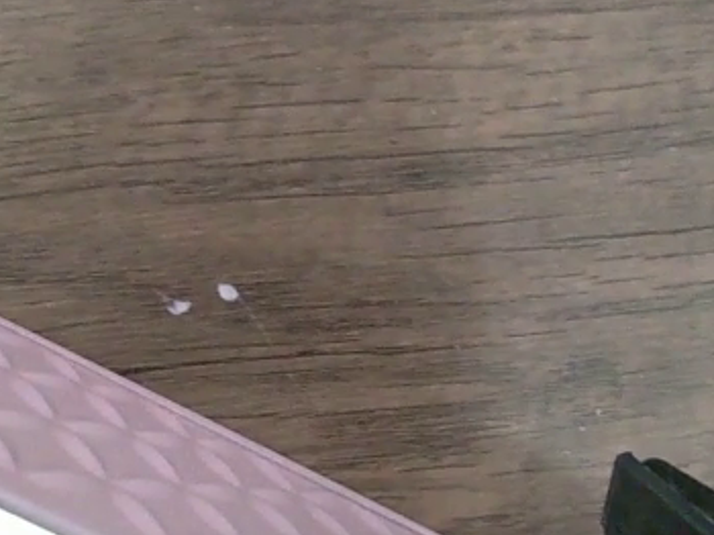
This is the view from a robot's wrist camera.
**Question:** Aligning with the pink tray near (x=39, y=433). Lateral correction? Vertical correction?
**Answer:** Left by 2.8 cm; up by 1.2 cm.

